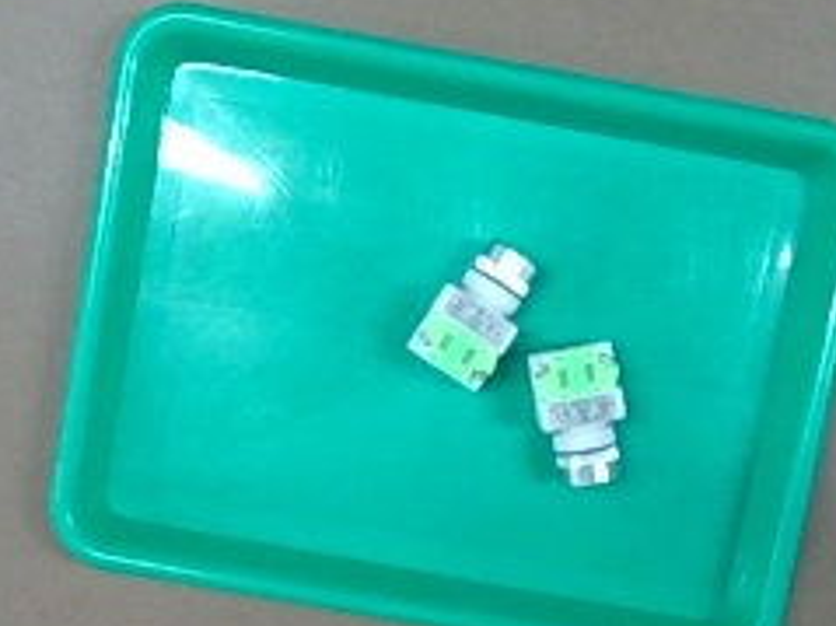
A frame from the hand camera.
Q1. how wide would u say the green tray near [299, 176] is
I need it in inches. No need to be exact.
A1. Measured across, the green tray near [299, 176] comes to 13 in.

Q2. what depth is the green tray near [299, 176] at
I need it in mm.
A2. From the viewpoint of this photo, the green tray near [299, 176] is 616 mm away.

